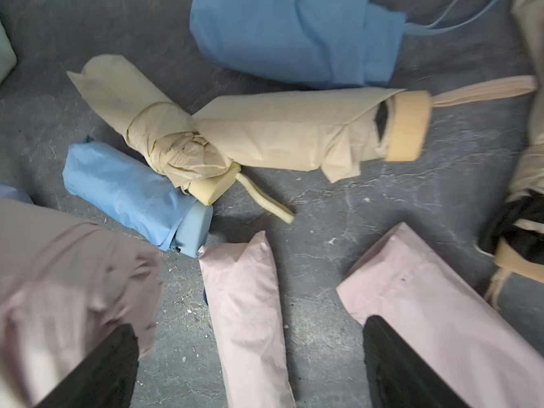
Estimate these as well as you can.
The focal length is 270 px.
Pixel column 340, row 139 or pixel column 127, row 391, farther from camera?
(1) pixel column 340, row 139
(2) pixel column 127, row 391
(1) pixel column 340, row 139
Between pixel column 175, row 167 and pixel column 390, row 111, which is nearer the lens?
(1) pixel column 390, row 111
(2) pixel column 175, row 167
(1) pixel column 390, row 111
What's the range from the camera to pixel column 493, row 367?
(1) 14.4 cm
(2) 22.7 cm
(2) 22.7 cm
